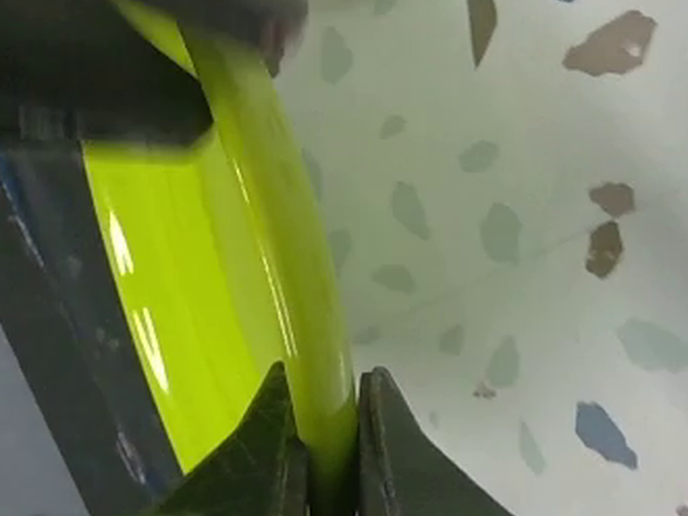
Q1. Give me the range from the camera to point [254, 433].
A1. roughly 4 in

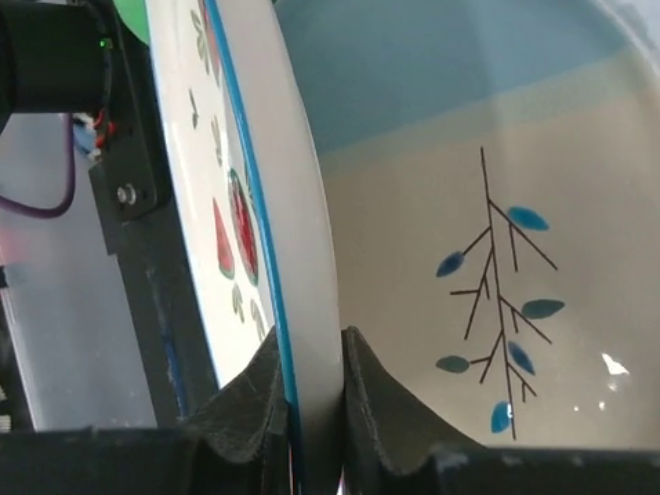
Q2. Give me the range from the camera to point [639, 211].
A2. roughly 6 in

